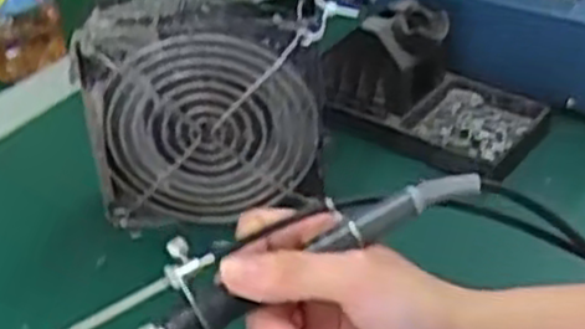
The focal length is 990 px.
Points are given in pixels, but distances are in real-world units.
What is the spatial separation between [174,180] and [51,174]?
0.10 meters

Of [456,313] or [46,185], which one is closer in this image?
[456,313]

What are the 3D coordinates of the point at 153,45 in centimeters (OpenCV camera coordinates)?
(-6.7, -5.8, 48.4)

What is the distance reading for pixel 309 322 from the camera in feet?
1.39

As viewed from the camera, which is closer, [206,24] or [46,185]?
[206,24]

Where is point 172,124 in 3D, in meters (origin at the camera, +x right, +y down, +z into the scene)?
(-0.062, -0.020, 0.511)

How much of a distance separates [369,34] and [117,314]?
25.5cm

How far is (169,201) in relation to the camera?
0.54m

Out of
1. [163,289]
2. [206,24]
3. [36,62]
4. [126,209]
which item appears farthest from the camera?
[36,62]

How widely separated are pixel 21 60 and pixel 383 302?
400mm

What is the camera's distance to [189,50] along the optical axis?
484 millimetres

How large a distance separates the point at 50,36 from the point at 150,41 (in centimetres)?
23.9

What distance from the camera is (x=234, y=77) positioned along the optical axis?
1.626 ft

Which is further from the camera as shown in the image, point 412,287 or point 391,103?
point 391,103

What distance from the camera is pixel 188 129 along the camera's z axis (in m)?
0.51

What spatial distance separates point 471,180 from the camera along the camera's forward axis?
43.2 centimetres

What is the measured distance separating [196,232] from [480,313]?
7.54 inches

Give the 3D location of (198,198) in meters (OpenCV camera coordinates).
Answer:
(-0.051, 0.018, 0.538)

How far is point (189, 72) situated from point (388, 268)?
14.8 cm

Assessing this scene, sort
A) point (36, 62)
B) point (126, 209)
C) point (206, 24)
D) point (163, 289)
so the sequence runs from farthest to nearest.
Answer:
point (36, 62)
point (126, 209)
point (206, 24)
point (163, 289)

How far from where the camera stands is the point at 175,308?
1.353 ft

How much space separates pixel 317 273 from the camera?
402 mm

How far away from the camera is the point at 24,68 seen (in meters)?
0.71
